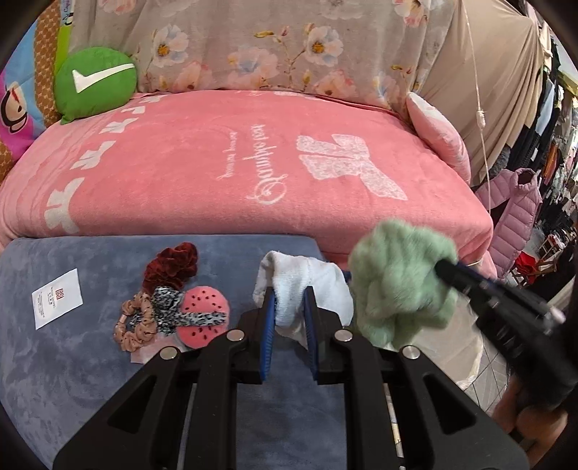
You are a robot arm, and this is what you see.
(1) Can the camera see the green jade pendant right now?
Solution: no
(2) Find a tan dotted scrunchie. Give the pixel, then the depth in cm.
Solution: (134, 322), 18.7 centimetres
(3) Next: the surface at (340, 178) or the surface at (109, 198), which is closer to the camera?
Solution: That's the surface at (109, 198).
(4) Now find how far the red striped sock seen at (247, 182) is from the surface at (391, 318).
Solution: I can't spot any red striped sock.
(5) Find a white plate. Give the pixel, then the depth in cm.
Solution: I can't tell, because I don't see any white plate.
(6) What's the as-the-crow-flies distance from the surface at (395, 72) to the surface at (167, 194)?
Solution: I'd say 101.5 centimetres.
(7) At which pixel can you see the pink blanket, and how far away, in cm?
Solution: (217, 163), 35.5 centimetres
